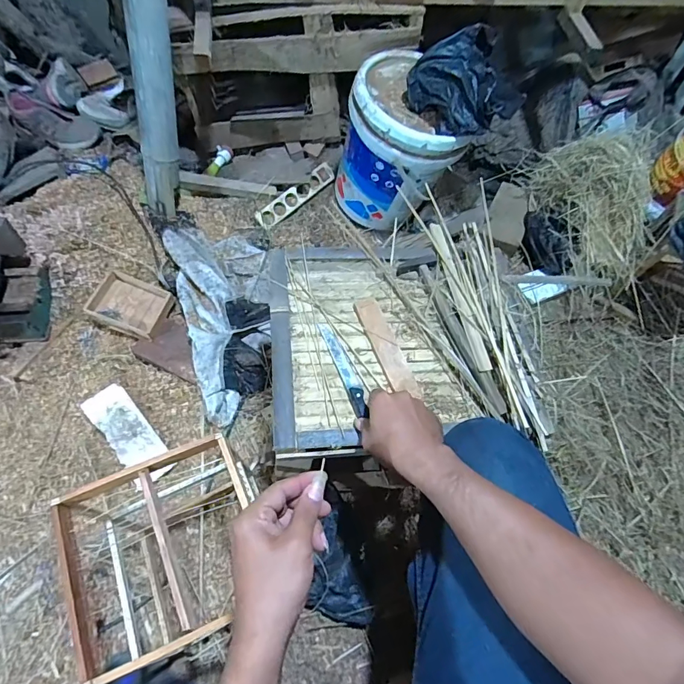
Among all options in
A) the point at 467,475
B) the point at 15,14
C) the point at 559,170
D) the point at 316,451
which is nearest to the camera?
the point at 467,475

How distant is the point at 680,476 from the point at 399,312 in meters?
0.80

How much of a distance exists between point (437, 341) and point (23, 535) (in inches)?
33.87

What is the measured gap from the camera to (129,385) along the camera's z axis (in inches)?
37.12

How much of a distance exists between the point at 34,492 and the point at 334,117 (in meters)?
1.20

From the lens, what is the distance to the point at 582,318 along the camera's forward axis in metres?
1.14

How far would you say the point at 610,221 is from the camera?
1.09 m

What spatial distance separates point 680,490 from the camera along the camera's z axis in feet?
2.99

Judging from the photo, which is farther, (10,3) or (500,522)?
(10,3)

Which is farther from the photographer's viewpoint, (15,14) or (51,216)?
(15,14)

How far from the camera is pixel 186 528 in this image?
0.83 meters

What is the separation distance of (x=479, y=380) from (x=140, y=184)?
1.07 metres

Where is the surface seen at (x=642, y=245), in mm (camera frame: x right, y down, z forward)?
(745, -239, 1049)

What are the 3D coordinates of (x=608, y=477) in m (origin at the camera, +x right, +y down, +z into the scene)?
(0.568, 0.289, 0.901)

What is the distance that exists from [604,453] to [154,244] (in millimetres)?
1146

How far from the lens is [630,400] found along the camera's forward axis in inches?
40.16

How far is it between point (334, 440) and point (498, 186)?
1.11 metres

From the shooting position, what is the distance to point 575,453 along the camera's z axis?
904 mm

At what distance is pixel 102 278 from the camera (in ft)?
3.29

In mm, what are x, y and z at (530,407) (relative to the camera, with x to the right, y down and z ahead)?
(269, 93, 603)

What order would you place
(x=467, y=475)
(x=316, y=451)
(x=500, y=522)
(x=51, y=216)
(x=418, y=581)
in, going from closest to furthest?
(x=500, y=522)
(x=467, y=475)
(x=418, y=581)
(x=316, y=451)
(x=51, y=216)

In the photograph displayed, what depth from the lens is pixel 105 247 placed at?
100.8 centimetres
